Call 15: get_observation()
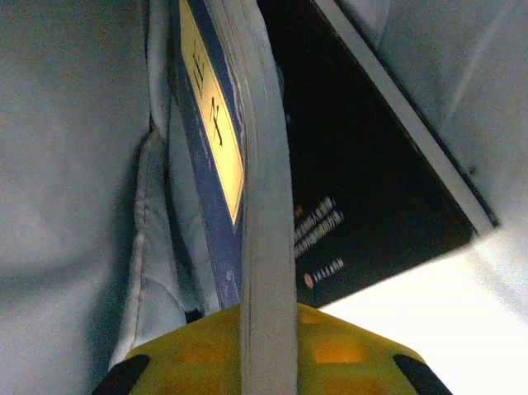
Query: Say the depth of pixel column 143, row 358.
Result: Around 0.063 m.
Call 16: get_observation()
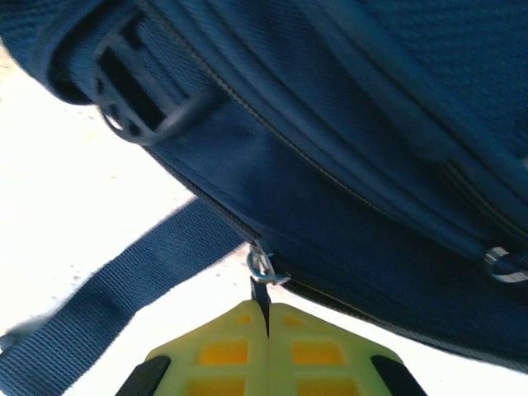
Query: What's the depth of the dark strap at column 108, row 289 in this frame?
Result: Around 0.129 m.
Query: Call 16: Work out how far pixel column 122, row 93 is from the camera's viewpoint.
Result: Around 0.091 m.
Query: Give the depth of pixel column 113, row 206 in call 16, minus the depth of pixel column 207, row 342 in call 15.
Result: 0.057 m.
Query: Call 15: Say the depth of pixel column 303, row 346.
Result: Around 0.070 m.
